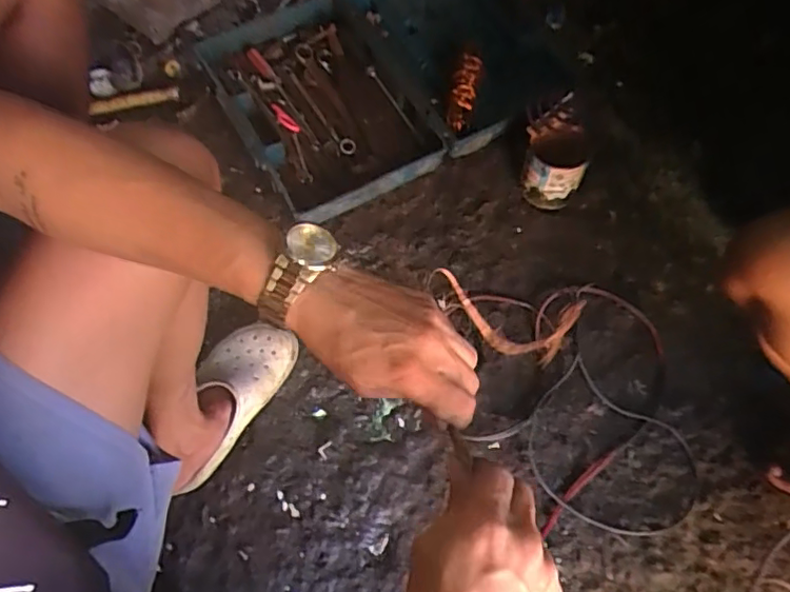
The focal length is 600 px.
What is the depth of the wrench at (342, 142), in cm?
108.5
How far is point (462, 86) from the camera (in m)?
1.021
